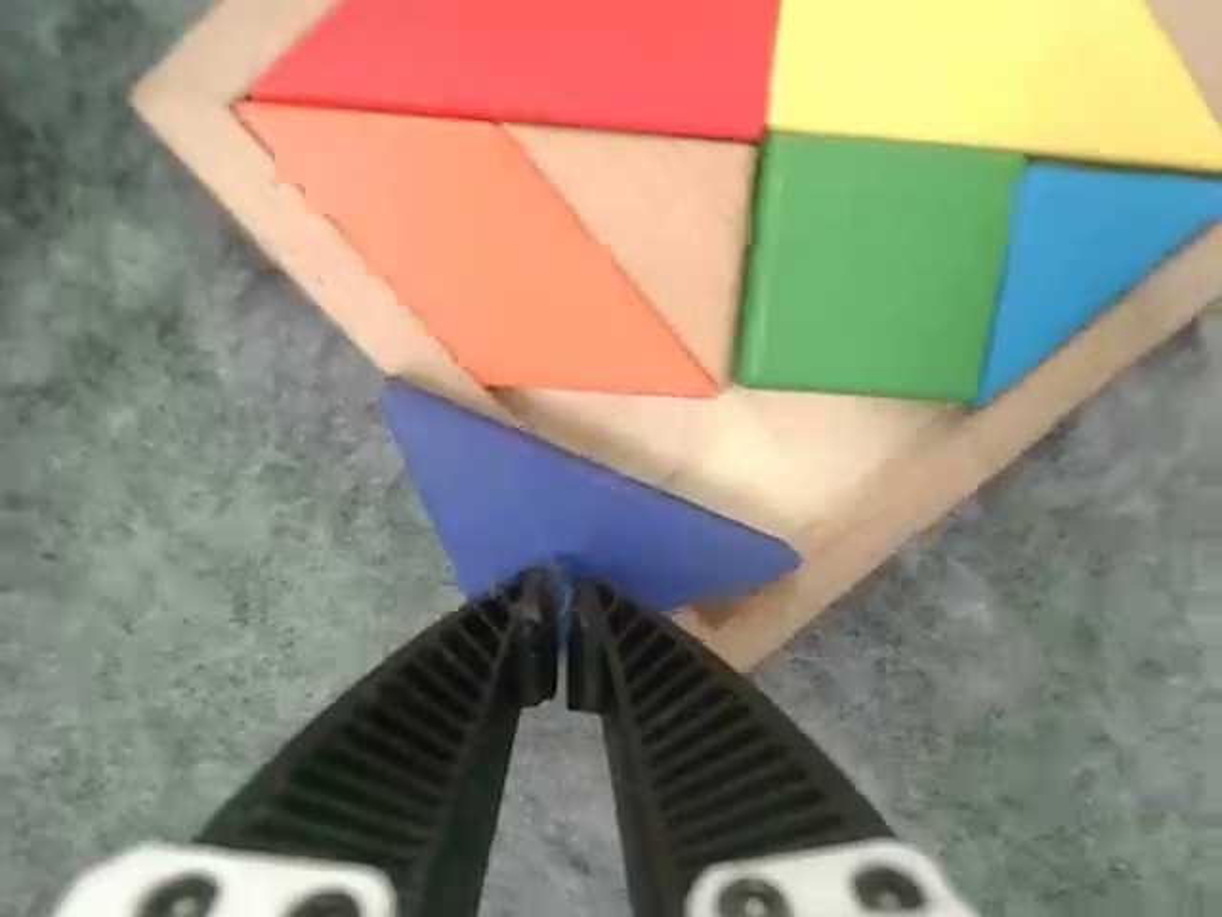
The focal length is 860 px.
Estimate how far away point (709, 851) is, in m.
0.080
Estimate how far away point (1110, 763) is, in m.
0.156
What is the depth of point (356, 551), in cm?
13.8
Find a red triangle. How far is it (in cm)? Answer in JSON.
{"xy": [552, 58], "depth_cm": 11.2}
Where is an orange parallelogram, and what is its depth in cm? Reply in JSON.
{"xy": [497, 266], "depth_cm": 11.9}
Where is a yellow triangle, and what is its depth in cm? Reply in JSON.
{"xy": [955, 65], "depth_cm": 11.5}
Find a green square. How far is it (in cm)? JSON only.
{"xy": [869, 266], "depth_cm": 12.0}
